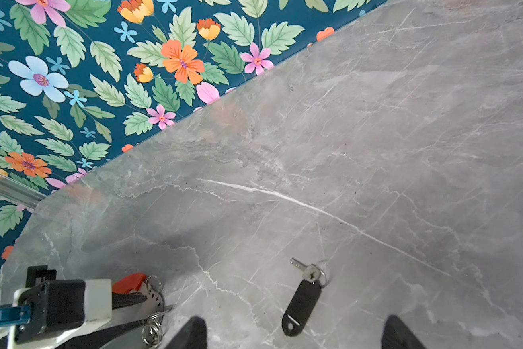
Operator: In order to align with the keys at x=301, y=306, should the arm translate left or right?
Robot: right
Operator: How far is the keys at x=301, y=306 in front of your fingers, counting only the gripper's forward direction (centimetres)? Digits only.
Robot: 9.8
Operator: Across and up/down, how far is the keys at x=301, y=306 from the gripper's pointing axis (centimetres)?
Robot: right 1.1, down 11.2
